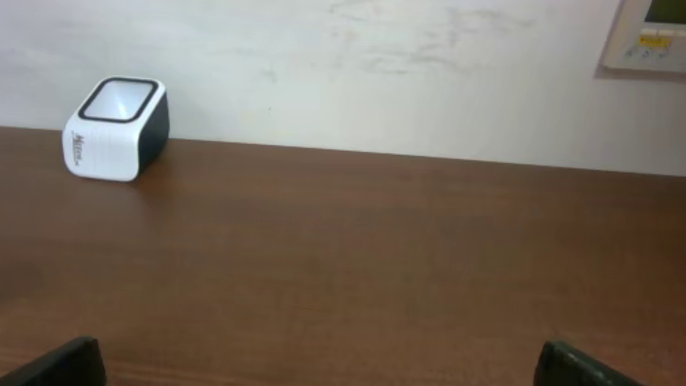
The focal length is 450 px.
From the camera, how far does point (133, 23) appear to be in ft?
1.804

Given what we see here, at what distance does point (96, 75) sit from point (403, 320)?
51.5 cm

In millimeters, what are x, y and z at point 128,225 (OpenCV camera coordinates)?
(-212, 32, 425)

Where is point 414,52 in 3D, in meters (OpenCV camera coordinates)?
(0.089, -0.177, 0.568)

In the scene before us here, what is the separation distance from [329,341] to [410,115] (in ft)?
1.216

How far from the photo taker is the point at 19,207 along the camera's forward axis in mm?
437

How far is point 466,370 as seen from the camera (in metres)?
0.311

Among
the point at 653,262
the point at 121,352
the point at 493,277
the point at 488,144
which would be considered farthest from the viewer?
the point at 488,144

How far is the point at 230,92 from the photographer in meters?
0.592

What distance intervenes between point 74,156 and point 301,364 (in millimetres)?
371

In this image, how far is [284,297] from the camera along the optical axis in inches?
14.05

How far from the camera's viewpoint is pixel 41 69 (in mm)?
577

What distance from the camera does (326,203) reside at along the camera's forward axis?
1.628 ft

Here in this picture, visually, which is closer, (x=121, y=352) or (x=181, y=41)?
(x=121, y=352)

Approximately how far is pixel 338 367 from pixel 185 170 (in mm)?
338

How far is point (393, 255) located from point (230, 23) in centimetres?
35.4

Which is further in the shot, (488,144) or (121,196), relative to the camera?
(488,144)

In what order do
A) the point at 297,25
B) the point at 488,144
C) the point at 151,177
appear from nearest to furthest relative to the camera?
the point at 151,177
the point at 297,25
the point at 488,144

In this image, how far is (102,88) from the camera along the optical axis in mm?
530

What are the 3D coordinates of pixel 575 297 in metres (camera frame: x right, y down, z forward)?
(0.199, 0.090, 0.391)

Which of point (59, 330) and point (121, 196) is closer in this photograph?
point (59, 330)

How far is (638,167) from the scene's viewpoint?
2.108 feet

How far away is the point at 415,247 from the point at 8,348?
0.338m
